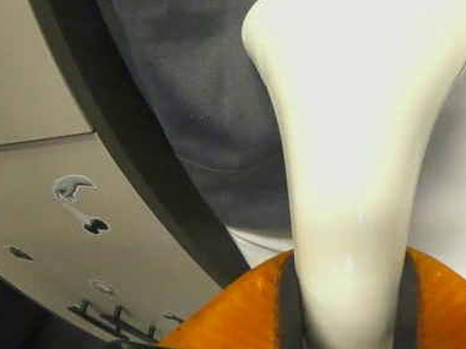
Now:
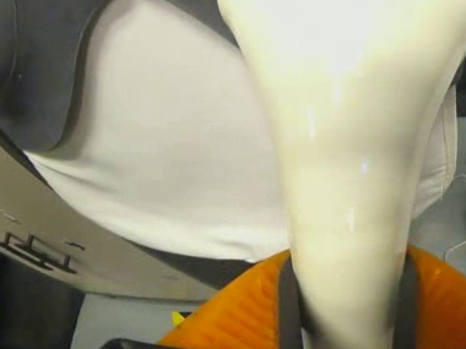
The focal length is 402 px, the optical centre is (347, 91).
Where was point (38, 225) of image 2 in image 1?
[139, 300]
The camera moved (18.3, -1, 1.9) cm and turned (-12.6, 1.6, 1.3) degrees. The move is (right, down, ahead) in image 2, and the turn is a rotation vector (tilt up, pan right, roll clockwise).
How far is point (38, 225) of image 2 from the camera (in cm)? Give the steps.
Match in image 1: (139, 300)
Lens distortion: too large to triangulate
Depth: about 45.9 cm
